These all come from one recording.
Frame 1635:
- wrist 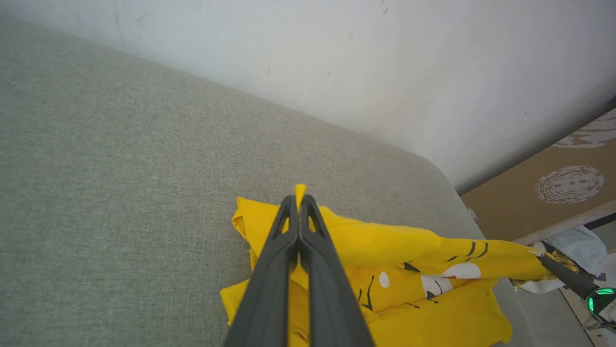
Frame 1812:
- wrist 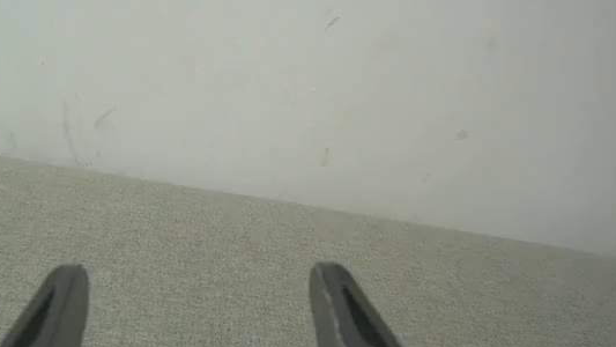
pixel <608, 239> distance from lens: 67 centimetres
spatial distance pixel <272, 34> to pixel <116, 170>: 22 centimetres
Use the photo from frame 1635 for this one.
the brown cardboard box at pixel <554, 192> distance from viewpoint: 76 centimetres
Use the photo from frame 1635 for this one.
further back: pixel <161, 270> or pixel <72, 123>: Pixel <72, 123>
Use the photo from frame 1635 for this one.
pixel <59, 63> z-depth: 25 centimetres
